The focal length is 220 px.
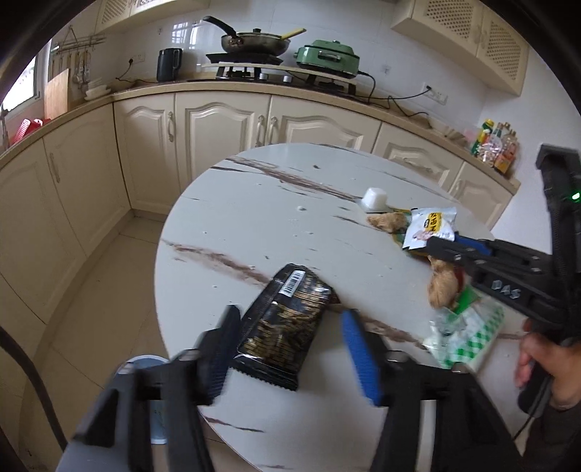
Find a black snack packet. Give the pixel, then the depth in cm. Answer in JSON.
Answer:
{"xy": [286, 326], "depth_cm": 13.9}

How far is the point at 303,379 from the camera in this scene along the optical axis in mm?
131

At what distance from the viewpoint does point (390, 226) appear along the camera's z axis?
0.253m

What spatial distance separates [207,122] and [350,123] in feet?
1.829

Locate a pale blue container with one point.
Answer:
(145,363)

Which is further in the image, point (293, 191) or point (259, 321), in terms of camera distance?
point (293, 191)

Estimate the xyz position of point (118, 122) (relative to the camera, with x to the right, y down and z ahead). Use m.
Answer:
(-0.851, -0.654, 0.750)

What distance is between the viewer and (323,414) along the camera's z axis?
117mm

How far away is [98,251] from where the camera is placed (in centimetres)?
92.3

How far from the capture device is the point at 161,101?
69.8 centimetres

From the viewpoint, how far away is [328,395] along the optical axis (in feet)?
0.415

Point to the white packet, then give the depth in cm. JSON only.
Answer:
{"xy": [431, 225], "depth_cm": 20.9}

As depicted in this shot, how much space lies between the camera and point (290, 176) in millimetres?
314

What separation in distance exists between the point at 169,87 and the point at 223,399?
1045 millimetres

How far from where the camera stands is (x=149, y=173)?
0.965 m

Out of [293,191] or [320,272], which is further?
[293,191]

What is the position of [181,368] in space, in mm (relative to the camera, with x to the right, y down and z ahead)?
(-40, 40, 69)

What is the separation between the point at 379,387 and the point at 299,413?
73mm

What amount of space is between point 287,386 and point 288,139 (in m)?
0.857

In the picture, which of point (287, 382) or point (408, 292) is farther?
point (408, 292)

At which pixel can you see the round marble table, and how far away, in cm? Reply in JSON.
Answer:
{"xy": [254, 225], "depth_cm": 22.4}

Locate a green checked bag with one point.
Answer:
(468,334)
